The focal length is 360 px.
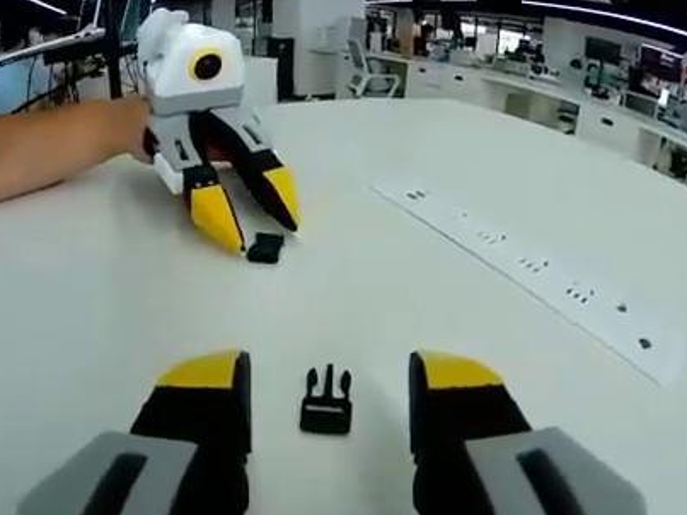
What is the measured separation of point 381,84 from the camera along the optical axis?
2983 millimetres

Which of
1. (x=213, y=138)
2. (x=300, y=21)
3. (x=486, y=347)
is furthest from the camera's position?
(x=300, y=21)

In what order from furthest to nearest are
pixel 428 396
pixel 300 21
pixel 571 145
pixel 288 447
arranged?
pixel 300 21
pixel 571 145
pixel 288 447
pixel 428 396

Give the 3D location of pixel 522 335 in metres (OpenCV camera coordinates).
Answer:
(0.098, 0.046, 0.177)

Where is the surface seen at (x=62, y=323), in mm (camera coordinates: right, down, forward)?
(-158, 45, 157)

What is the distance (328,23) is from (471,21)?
7.365 ft

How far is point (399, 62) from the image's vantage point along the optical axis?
9.249 ft

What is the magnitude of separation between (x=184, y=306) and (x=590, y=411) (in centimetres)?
21.7

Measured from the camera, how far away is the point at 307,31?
12.879ft

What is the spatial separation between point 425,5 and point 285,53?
238.7 centimetres

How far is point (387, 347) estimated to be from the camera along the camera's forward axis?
172 mm

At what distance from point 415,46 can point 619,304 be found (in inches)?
151.33

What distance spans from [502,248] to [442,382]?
0.614 feet

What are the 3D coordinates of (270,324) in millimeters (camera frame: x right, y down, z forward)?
(-37, 35, 180)

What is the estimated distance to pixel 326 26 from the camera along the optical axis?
3975 mm

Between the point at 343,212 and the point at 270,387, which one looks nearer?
the point at 270,387

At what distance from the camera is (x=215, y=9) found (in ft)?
14.55

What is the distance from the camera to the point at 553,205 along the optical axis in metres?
0.32

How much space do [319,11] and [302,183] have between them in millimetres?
4676

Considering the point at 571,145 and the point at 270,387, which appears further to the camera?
the point at 571,145

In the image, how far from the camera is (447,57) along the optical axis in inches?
132.38

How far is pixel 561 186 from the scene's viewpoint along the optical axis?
1.222 ft

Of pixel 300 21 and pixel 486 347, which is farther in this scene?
pixel 300 21
